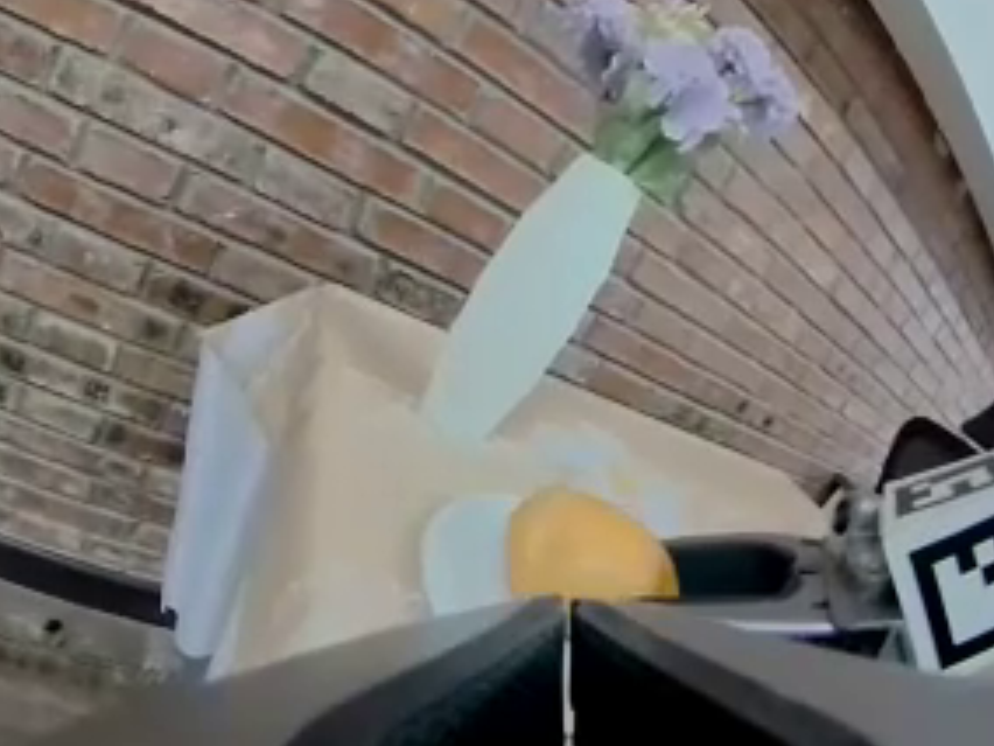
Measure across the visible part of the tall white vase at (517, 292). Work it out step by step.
Physical size: about 7.2 cm
Opposite edges: (485, 273), (575, 327)
Apparent size = sqrt((575 - 485)^2 + (327 - 273)^2) = 105 px
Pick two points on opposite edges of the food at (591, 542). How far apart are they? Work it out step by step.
Physical size: about 7.2 cm
Opposite edges: (509, 542), (659, 542)
Apparent size = 659 - 509 = 150 px
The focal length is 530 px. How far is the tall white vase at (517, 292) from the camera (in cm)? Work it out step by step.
Depth = focal length * physical size / apparent size = 530 * 7.2 / 105 = 36.3 cm
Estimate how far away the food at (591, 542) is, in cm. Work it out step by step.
Depth = focal length * physical size / apparent size = 530 * 7.2 / 150 = 25.4 cm
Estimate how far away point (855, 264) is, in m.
0.958
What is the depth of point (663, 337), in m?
0.848
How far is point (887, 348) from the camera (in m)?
1.142
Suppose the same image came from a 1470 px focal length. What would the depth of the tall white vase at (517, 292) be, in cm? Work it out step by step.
Depth = focal length * physical size / apparent size = 1470 * 7.2 / 105 = 100.8 cm
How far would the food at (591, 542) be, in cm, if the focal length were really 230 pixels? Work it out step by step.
Depth = focal length * physical size / apparent size = 230 * 7.2 / 150 = 11.0 cm
